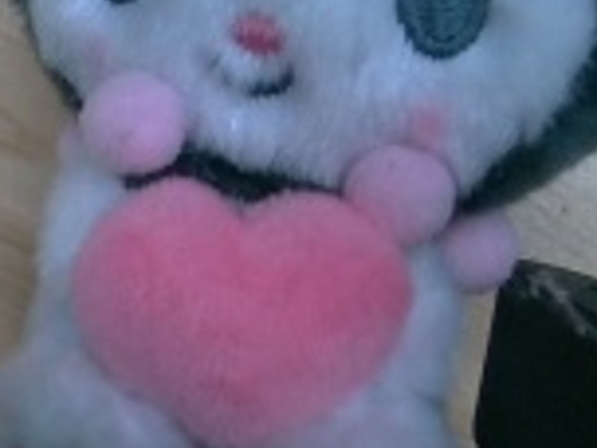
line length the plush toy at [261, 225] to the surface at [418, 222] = 0.016 m.
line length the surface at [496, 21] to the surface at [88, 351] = 0.049 m.
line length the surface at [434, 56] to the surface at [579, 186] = 0.061 m.
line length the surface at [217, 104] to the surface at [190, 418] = 0.031 m.
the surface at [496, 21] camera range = 0.087 m.
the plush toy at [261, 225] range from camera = 0.083 m.
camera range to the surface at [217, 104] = 0.087 m.
